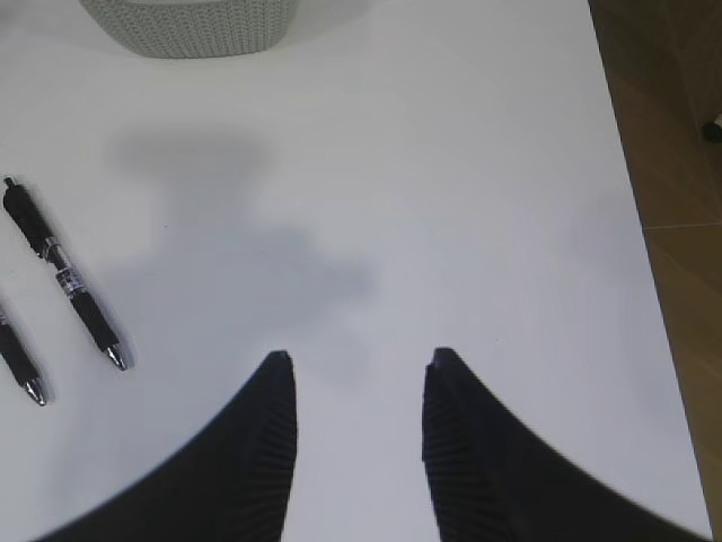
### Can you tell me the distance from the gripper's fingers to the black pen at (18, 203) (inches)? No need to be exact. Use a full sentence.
Right now, the black pen at (18, 203) is 13 inches from the gripper tips.

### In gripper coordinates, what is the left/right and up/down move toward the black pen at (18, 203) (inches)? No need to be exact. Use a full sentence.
To center the black pen at (18, 203) on the tool axis, the gripper moves 8 inches to the left and 2 inches down.

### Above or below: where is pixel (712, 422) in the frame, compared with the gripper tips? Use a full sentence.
Pixel (712, 422) appears below the gripper tips in the frame.

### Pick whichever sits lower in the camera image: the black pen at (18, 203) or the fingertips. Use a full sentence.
In the camera image, the fingertips appear lower than the black pen at (18, 203).

